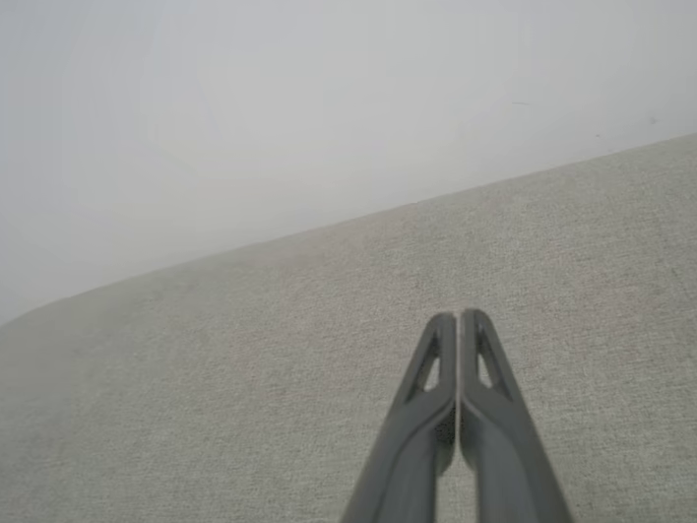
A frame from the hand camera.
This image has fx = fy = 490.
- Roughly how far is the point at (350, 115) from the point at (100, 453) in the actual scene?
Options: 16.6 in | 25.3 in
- 16.6 in
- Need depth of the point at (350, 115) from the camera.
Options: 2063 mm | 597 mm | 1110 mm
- 597 mm
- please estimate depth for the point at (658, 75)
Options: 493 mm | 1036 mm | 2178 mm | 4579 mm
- 493 mm
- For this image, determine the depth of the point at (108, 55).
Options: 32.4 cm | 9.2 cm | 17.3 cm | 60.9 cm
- 60.9 cm
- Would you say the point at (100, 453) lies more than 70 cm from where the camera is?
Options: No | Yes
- No
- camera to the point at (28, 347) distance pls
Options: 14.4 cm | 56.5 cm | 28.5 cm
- 56.5 cm
